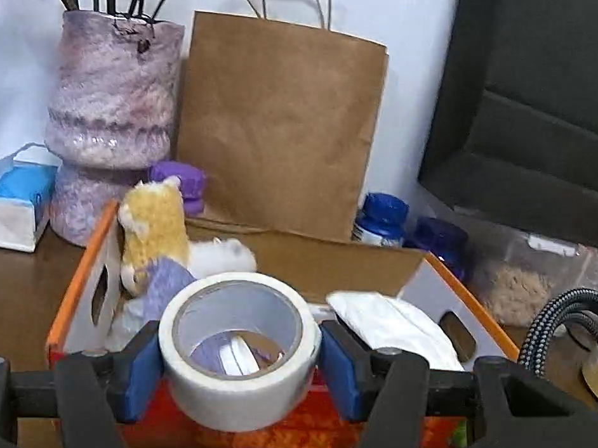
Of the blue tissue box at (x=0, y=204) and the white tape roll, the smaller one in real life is the white tape roll.
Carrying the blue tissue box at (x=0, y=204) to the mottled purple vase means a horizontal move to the right in the frame.
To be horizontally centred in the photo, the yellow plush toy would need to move right.
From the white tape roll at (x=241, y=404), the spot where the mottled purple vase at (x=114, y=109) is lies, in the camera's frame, 11.6 centimetres to the left, 14.7 centimetres up and 29.1 centimetres forward.
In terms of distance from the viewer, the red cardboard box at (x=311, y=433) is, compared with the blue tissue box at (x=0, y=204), closer.
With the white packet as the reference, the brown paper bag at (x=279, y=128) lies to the left in the picture.
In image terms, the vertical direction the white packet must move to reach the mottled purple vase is up.
